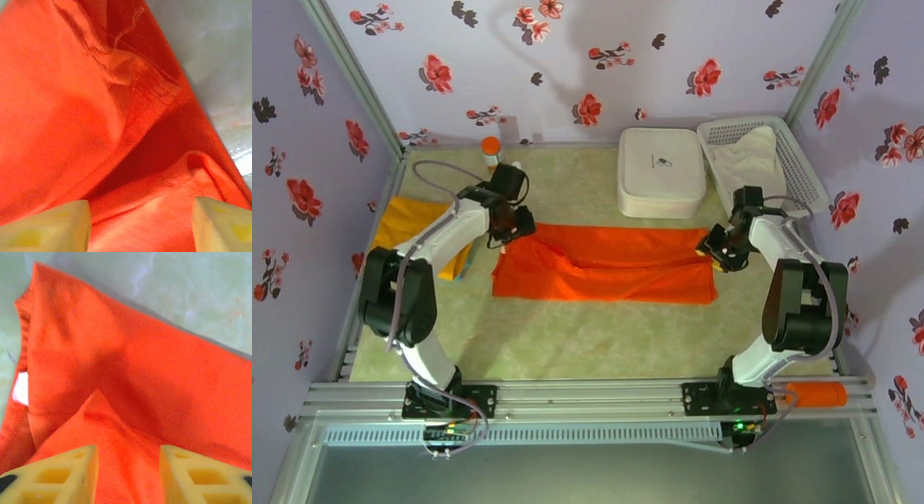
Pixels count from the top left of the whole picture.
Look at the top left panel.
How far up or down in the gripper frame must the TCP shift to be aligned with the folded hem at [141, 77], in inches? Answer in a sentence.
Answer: The folded hem at [141, 77] is 1.5 in up.
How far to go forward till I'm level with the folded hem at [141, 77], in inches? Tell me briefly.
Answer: 2.0 in in the pointing direction.
